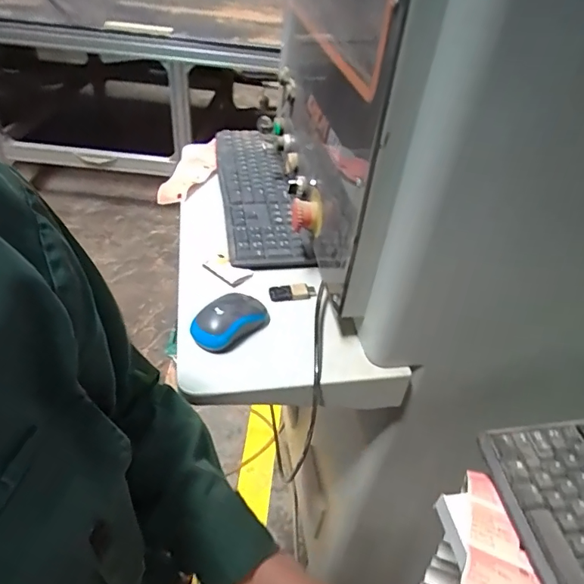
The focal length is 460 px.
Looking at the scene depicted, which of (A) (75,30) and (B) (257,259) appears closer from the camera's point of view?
(B) (257,259)

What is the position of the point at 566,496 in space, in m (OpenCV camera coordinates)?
(0.249, 0.185, 0.420)

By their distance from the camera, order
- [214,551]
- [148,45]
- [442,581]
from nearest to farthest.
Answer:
[214,551], [442,581], [148,45]

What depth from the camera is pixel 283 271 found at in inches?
24.54

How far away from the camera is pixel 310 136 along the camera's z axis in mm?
680

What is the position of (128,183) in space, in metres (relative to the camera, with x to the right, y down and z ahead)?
(-0.811, -0.540, 2.311)

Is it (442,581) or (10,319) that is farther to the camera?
(442,581)

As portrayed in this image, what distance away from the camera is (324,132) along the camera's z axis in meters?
0.536

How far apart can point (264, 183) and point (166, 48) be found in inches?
52.91

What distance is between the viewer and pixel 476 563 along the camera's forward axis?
0.382 meters

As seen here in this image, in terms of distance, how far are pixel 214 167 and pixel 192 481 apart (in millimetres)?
570

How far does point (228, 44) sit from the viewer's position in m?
1.708

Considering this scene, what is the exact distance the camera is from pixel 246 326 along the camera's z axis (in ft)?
1.748

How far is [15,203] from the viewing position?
237 mm

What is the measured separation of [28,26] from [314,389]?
2139 millimetres

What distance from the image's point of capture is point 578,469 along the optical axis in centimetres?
44.2

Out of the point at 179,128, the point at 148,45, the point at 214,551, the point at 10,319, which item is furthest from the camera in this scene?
the point at 179,128

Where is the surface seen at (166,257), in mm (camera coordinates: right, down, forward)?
(-554, -152, 2045)

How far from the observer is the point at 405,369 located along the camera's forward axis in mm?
521

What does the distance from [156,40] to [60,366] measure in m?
1.803

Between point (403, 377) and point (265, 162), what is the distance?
0.462 meters

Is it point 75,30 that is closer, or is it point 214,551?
point 214,551

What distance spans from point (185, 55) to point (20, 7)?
80.3cm
